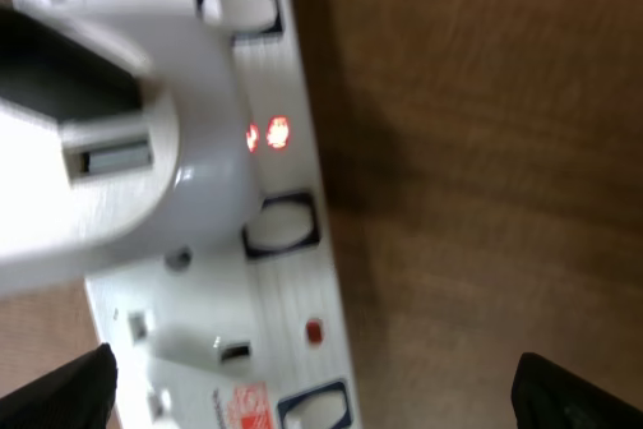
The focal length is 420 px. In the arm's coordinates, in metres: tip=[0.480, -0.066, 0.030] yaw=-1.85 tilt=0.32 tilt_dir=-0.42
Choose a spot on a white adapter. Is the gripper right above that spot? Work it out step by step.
White adapter: pixel (51, 133)
Where the gripper would land: (311, 346)
Gap right in the image: about -0.044 m
Gap up in the image: about 0.051 m
Image right, in the arm's axes = (cos(yaw), sin(yaw)) = (cos(-1.85), sin(-1.85)) = (-0.276, -0.961)
Image up, in the arm's axes = (-sin(yaw), cos(yaw)) = (0.961, -0.276)
Move = gap right * image right + gap up * image up = -0.044 * (-0.276, -0.961) + 0.051 * (0.961, -0.276) = (0.061, 0.028) m
New position = tip + move = (0.480, -0.066) + (0.061, 0.028) = (0.541, -0.038) m
Distance to move = sqrt(0.061^2 + 0.028^2) = 0.067 m
Lined up (within 0.02 m)? 0.067 >= 0.02, so no
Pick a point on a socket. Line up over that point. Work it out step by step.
Socket: pixel (281, 324)
Where the gripper would land: (311, 346)
Gap right in the image: about -0.008 m
Gap up in the image: about 0.006 m
Image right, in the arm's axes = (cos(yaw), sin(yaw)) = (cos(-1.85), sin(-1.85)) = (-0.276, -0.961)
Image up, in the arm's axes = (-sin(yaw), cos(yaw)) = (0.961, -0.276)
Move = gap right * image right + gap up * image up = -0.008 * (-0.276, -0.961) + 0.006 * (0.961, -0.276) = (0.008, 0.006) m
New position = tip + move = (0.480, -0.066) + (0.008, 0.006) = (0.488, -0.060) m
Distance to move = sqrt(0.008^2 + 0.006^2) = 0.010 m
Lined up before the move (within 0.02 m)? 0.010 < 0.02, so yes
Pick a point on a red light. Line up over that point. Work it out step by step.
Red light: pixel (281, 133)
Where the gripper would land: (311, 346)
Gap right in the image: about -0.007 m
Gap up in the image: about 0.055 m
Image right, in the arm's axes = (cos(yaw), sin(yaw)) = (cos(-1.85), sin(-1.85)) = (-0.276, -0.961)
Image up, in the arm's axes = (-sin(yaw), cos(yaw)) = (0.961, -0.276)
Move = gap right * image right + gap up * image up = -0.007 * (-0.276, -0.961) + 0.055 * (0.961, -0.276) = (0.055, -0.008) m
New position = tip + move = (0.480, -0.066) + (0.055, -0.008) = (0.535, -0.074) m
Distance to move = sqrt(0.055^2 + (-0.008)^2) = 0.056 m
Lined up before the move (within 0.02 m)? 0.056 >= 0.02, so no
